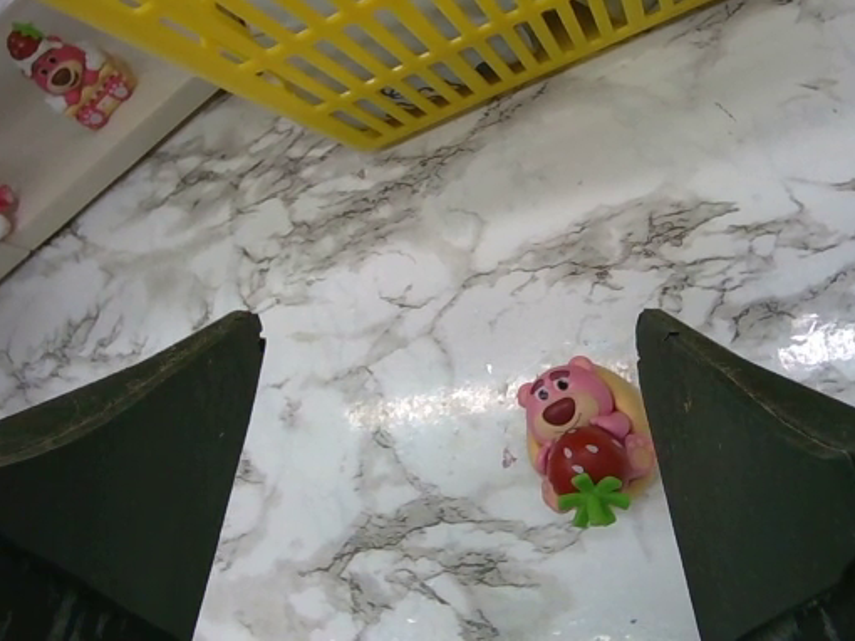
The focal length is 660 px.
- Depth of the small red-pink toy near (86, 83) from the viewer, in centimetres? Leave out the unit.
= 44.4
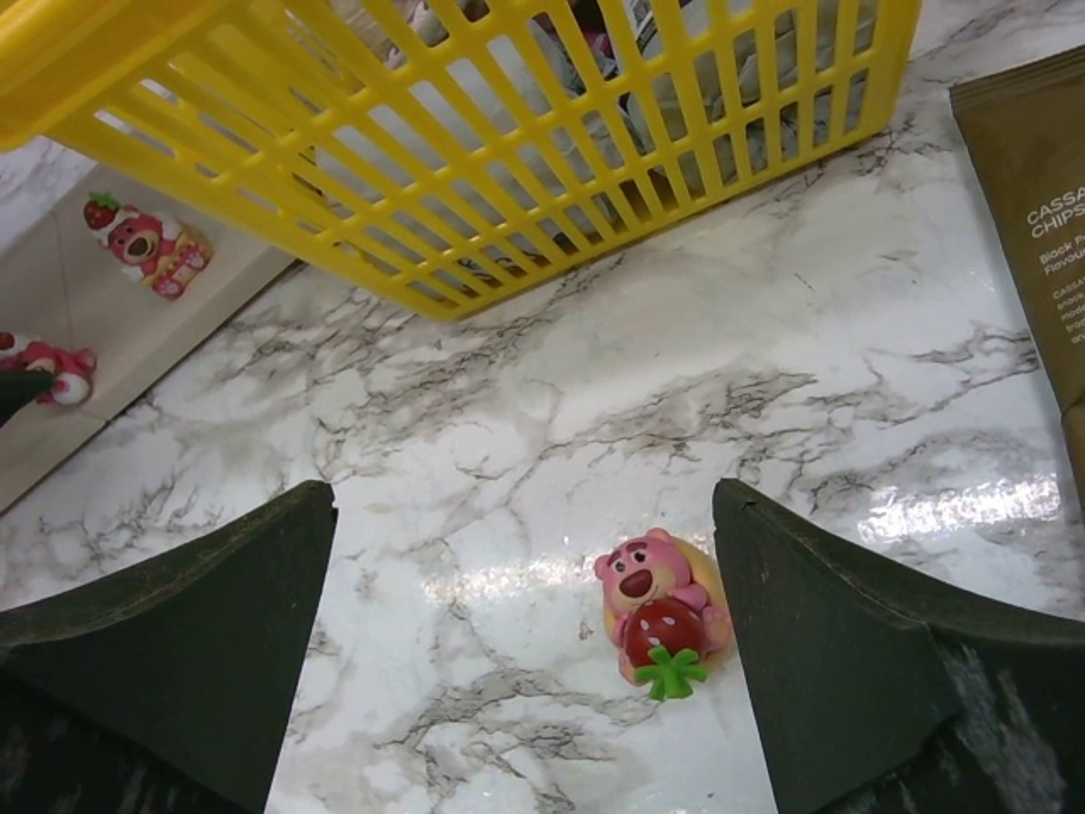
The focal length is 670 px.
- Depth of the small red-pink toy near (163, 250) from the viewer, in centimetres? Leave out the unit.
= 44.8
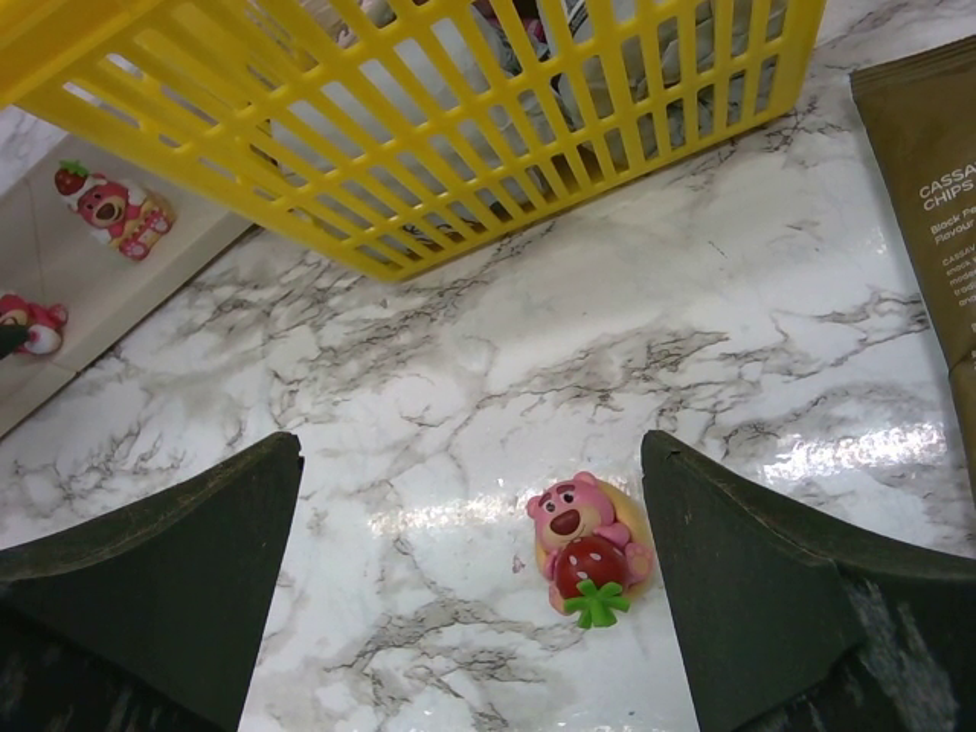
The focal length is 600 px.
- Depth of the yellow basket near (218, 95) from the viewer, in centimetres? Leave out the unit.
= 21.2
